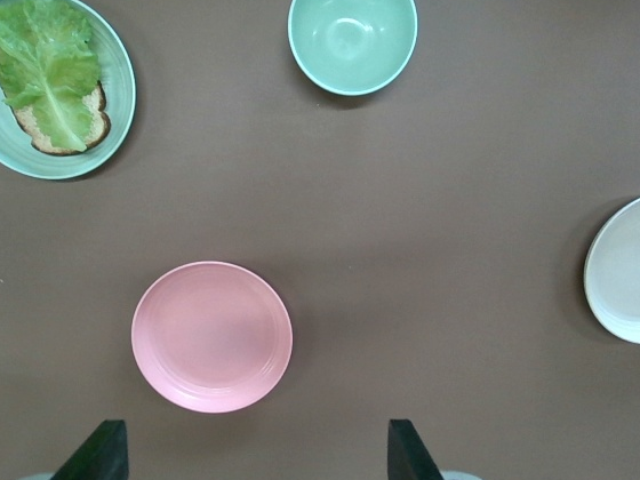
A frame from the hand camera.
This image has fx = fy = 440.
The width across the plate @ (210, 328) works out to 8 inches.
When the green bowl @ (353, 31) and the plate @ (210, 328) are compared by distance to the camera, the closer is the green bowl.
As the crow flies, the green bowl @ (353, 31) to the plate @ (210, 328) is 15 inches.
